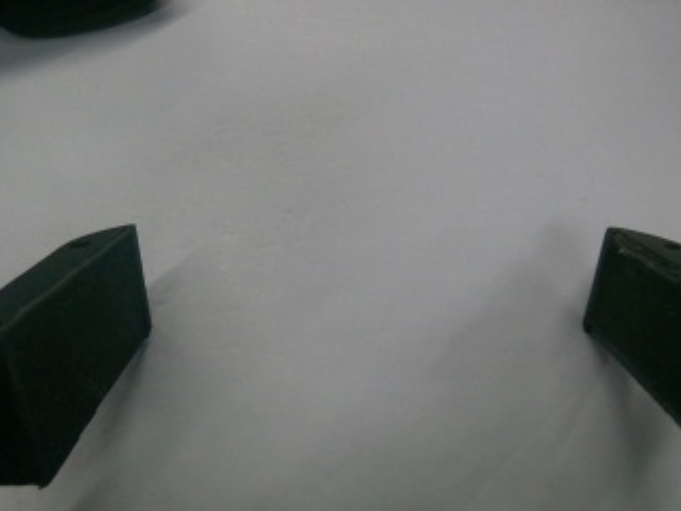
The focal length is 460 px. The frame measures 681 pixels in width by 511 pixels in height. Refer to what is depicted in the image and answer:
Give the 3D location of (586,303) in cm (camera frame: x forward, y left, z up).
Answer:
(10.2, -5.5, -1.1)

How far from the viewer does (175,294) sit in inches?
3.98

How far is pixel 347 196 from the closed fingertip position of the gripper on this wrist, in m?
0.02

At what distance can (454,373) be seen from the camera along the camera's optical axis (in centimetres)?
9.5

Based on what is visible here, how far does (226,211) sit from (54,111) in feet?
0.19

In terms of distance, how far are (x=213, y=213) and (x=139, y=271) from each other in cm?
2.9

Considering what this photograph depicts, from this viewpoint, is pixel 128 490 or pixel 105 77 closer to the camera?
pixel 128 490

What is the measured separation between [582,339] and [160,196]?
0.332 feet

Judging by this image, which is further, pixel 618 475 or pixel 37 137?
pixel 37 137

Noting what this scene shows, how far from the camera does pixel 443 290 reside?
0.337 ft

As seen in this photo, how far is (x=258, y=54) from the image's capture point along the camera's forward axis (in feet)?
0.43

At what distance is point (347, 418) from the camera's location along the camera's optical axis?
91mm

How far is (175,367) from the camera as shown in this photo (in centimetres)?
9.5

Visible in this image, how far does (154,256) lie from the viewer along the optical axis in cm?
10.5

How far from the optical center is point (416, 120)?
0.12 metres

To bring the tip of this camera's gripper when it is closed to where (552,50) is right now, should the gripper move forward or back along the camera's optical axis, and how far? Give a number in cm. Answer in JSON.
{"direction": "forward", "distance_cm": 2.1}

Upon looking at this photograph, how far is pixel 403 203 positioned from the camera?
112mm

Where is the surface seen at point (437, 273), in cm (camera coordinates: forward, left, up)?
(10.4, -2.2, -0.4)

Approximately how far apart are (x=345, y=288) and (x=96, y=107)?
0.271 feet

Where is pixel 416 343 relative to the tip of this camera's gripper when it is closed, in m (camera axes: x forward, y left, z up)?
(-0.014, -0.007, -0.017)

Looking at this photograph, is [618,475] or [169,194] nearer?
[618,475]

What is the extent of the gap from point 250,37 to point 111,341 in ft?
0.32

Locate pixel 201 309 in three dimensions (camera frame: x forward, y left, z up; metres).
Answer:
(0.100, 0.030, -0.012)

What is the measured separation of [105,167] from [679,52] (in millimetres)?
163

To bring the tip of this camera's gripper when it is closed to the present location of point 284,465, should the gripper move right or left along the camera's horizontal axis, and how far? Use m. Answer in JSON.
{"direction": "left", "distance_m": 0.020}
